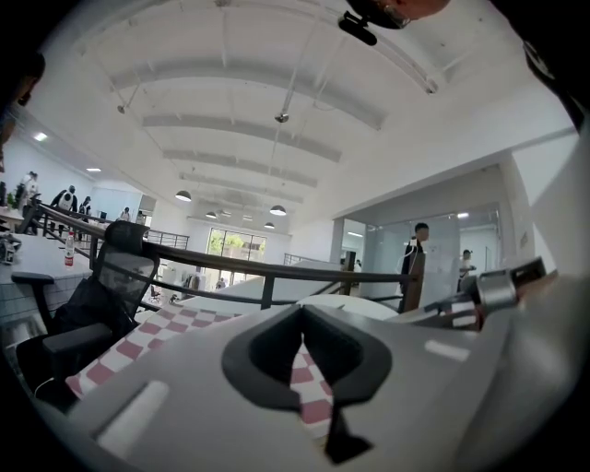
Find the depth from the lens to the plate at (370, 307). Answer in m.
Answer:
~0.218 m
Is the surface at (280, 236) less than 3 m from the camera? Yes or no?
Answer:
no
